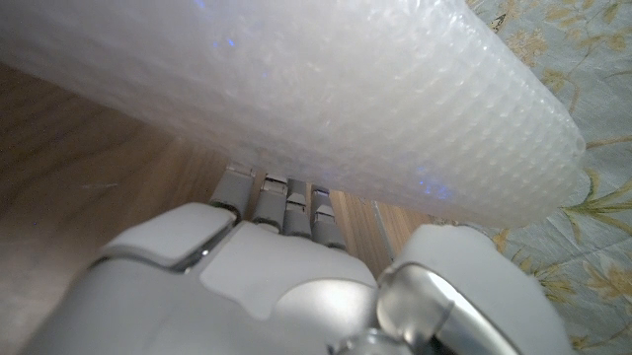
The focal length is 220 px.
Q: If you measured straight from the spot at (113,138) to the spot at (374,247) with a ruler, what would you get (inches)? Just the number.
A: 10
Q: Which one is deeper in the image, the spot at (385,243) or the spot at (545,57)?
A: spot at (545,57)
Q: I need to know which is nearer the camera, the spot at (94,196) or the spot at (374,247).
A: spot at (94,196)
